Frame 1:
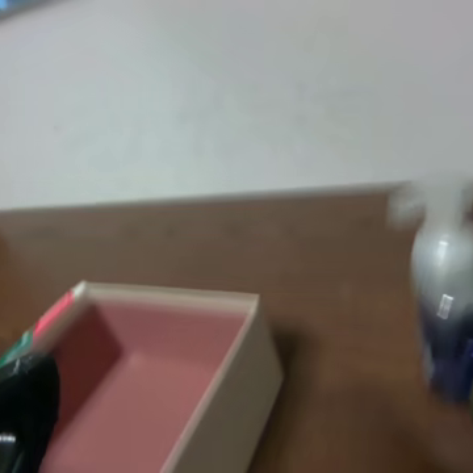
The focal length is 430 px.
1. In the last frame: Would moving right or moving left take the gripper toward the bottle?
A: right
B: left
A
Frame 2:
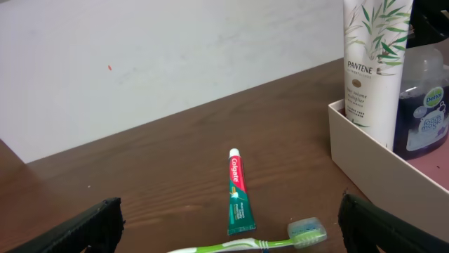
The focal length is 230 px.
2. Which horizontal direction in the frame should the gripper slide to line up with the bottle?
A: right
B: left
A
